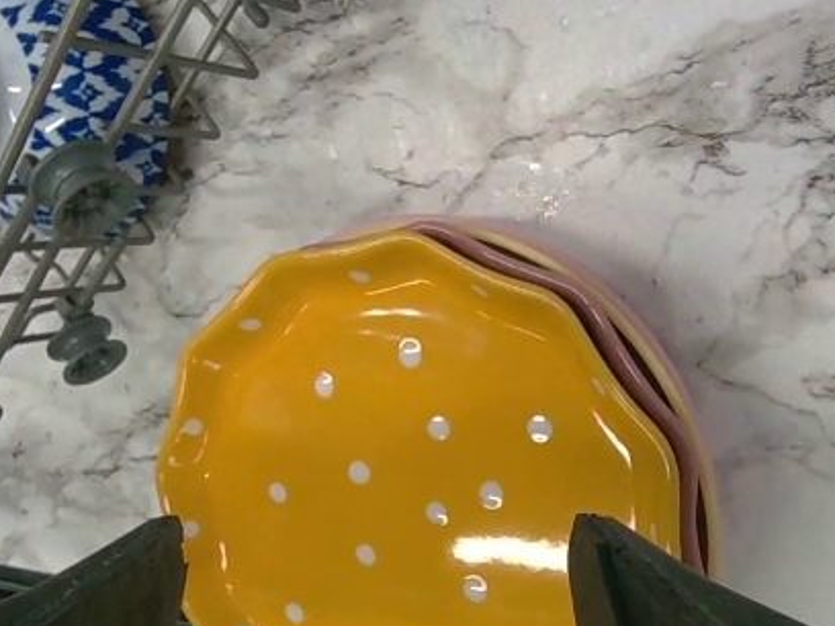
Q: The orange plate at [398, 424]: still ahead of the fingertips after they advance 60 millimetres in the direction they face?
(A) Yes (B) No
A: A
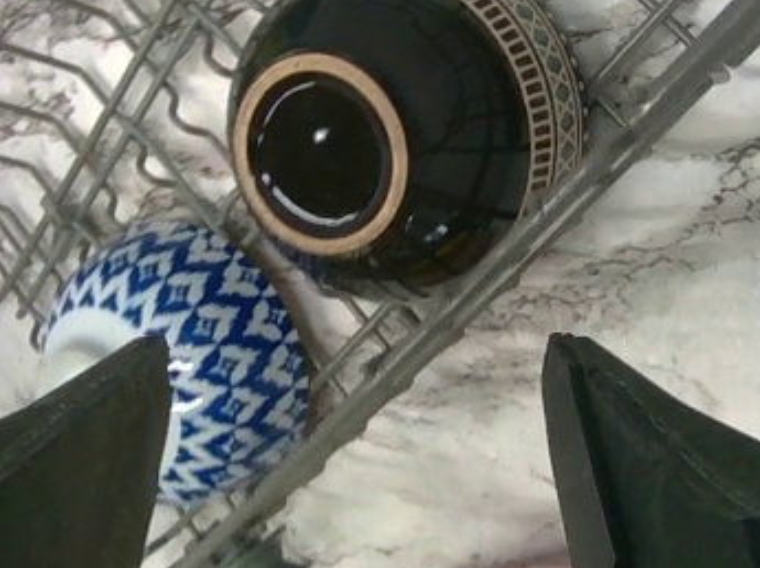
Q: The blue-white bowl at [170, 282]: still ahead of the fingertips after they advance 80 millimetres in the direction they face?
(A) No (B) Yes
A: B
